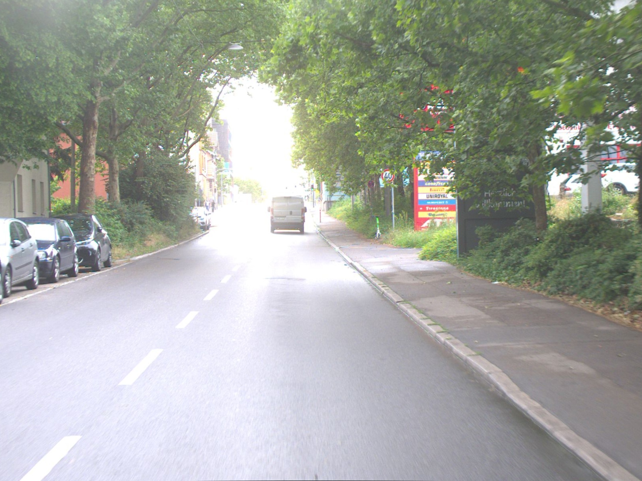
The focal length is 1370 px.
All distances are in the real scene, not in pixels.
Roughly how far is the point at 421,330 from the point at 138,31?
101 feet

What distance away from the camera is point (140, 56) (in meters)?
50.2

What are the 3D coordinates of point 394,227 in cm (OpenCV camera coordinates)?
(345, -59, 6471)

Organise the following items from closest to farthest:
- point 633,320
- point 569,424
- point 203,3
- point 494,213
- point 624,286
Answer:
point 569,424
point 633,320
point 624,286
point 494,213
point 203,3

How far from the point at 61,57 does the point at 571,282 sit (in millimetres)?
20489

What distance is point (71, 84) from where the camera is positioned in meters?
38.6

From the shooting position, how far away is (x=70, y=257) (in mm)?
30781

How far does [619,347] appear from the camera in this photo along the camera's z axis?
14.6 metres

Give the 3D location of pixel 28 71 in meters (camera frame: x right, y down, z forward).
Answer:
(-8.74, -5.04, 41.00)

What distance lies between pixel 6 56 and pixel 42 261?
39.6ft

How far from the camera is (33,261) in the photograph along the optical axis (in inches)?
1038

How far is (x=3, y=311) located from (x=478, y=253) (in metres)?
18.4

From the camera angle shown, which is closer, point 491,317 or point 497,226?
point 491,317

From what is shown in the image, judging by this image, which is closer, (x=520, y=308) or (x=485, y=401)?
(x=485, y=401)

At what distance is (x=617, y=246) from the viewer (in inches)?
892

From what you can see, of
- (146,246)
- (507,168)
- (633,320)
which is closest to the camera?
(633,320)

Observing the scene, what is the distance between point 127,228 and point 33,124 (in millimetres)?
4795

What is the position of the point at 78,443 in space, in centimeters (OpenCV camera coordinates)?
(-163, 135, 921)

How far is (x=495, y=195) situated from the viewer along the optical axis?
3715 centimetres

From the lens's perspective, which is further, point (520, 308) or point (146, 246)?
point (146, 246)

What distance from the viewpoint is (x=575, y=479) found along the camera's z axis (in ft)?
26.5

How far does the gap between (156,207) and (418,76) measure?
24.5 metres

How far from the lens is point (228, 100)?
7733 centimetres
